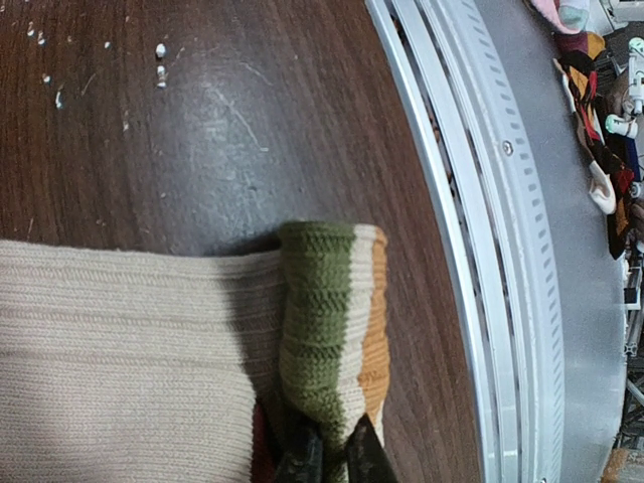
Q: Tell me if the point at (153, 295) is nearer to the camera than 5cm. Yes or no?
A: No.
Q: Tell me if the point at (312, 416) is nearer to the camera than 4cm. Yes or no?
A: No.
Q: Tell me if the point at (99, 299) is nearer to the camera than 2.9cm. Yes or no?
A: No.
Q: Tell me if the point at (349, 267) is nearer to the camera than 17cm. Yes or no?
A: Yes.
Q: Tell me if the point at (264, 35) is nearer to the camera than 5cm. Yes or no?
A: No.
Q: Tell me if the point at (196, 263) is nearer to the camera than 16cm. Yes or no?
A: Yes.
